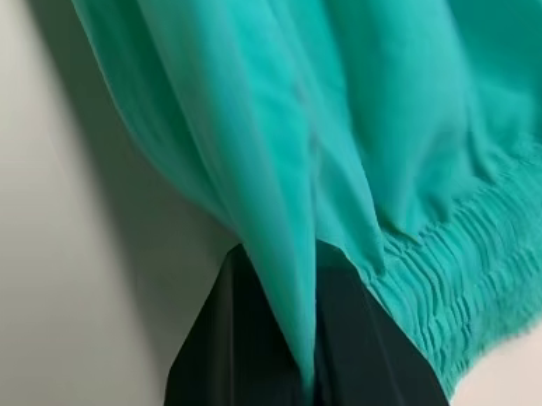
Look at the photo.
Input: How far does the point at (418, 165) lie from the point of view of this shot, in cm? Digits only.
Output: 10.8
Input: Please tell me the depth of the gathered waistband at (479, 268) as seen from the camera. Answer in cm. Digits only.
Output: 11.3
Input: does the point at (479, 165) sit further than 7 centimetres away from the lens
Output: yes
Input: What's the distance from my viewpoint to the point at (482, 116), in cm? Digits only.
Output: 12.4
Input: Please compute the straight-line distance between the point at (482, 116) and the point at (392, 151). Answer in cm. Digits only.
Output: 3.2
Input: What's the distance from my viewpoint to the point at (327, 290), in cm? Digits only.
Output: 7.0
